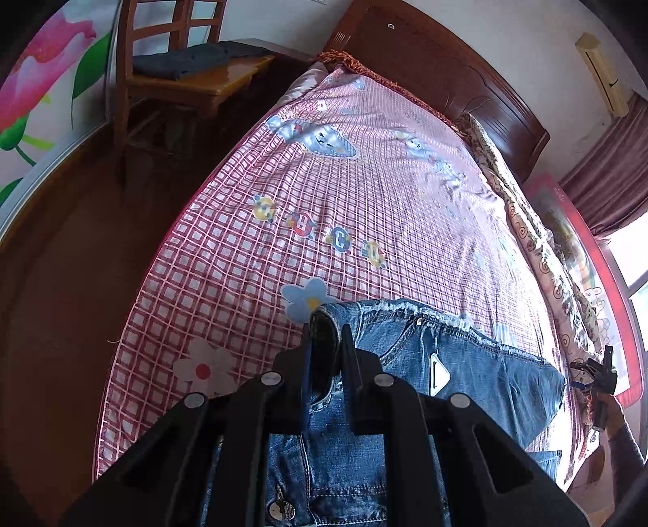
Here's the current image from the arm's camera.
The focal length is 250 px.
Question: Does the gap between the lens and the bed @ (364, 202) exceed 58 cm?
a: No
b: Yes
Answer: a

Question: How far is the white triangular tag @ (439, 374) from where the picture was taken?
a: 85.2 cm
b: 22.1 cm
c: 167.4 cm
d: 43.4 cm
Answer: b

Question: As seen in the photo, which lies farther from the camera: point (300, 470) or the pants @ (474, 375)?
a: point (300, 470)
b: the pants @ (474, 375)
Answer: b

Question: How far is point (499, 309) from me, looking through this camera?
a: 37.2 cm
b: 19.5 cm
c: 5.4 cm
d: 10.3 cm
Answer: a

